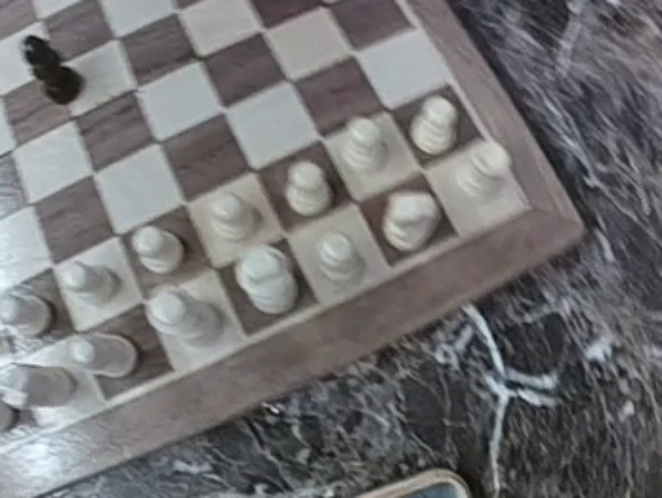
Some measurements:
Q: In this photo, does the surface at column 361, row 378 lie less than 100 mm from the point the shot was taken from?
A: no
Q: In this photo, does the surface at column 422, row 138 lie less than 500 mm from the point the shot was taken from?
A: yes
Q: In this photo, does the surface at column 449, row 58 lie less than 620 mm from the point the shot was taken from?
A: yes
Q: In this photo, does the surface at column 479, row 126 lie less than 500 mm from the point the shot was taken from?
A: yes
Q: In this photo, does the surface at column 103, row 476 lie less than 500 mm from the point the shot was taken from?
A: yes
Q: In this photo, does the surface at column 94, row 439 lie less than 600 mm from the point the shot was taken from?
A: yes
